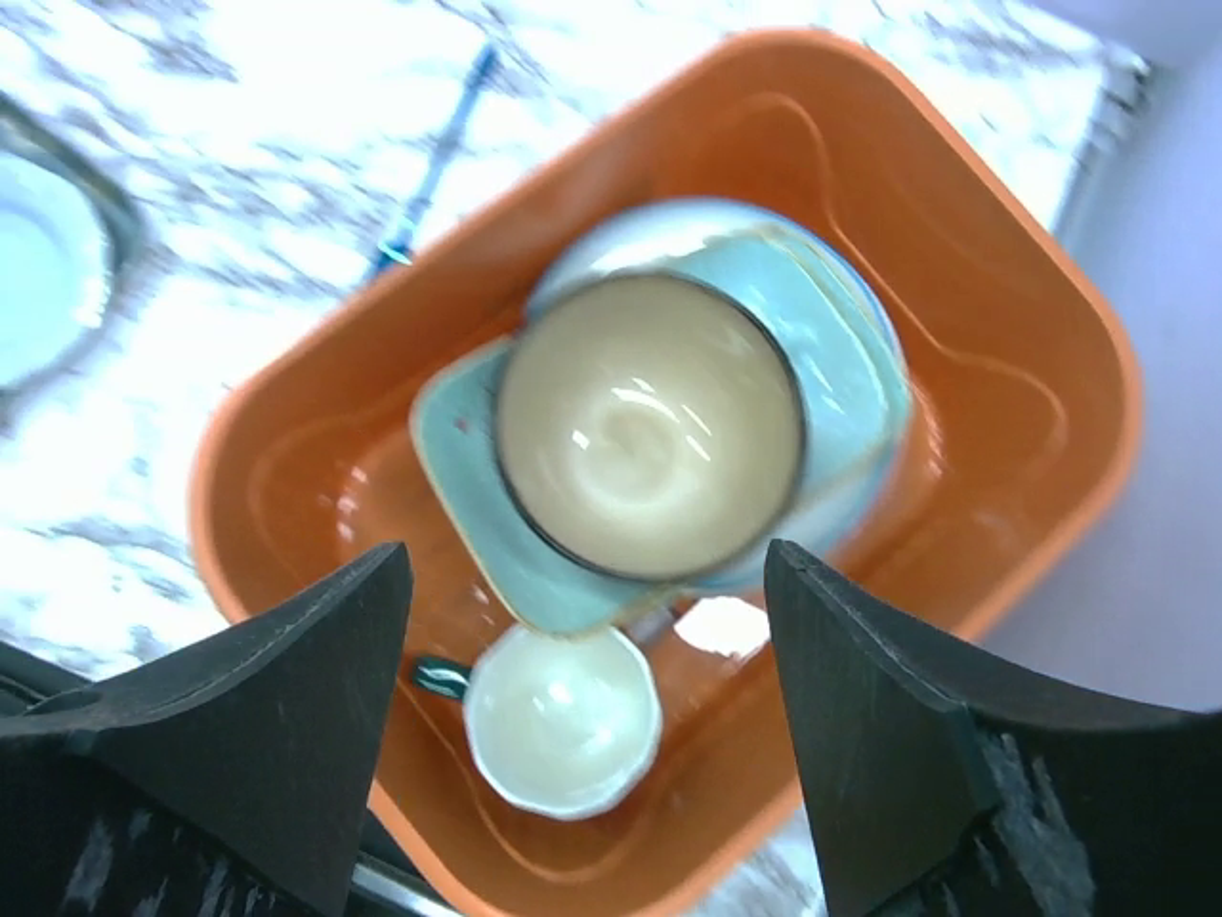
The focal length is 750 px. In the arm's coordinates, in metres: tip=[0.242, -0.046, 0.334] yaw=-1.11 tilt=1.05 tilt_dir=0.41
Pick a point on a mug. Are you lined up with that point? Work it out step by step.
Mug: at (562, 715)
Spot straight below the gripper: (562, 580)
Error right in the image ≈ 0.001 m
Error up in the image ≈ -0.057 m
Image right, in the arm's axes = (cos(yaw), sin(yaw)) = (cos(-1.11), sin(-1.11)) = (0.445, -0.896)
Image up, in the arm's axes = (-sin(yaw), cos(yaw)) = (0.896, 0.445)
Move = error right × image right + error up × image up = 0.001 × (0.445, -0.896) + (-0.057) × (0.896, 0.445) = (-0.051, -0.026) m
New position = tip + move = (0.242, -0.046) + (-0.051, -0.026) = (0.191, -0.072) m
Distance to move = √((-0.051)² + (-0.026)²) = 0.057 m
Lined up (within 0.02 m)? 0.057 ≥ 0.02, so no
